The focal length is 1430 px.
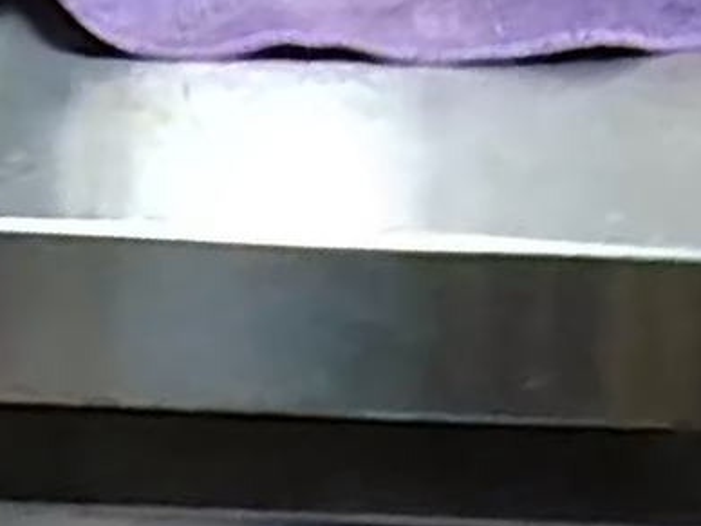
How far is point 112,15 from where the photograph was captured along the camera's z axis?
12.47 inches

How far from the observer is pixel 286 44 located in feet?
1.03

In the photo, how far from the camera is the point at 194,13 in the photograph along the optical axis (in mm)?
320

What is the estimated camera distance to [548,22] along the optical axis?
1.078ft
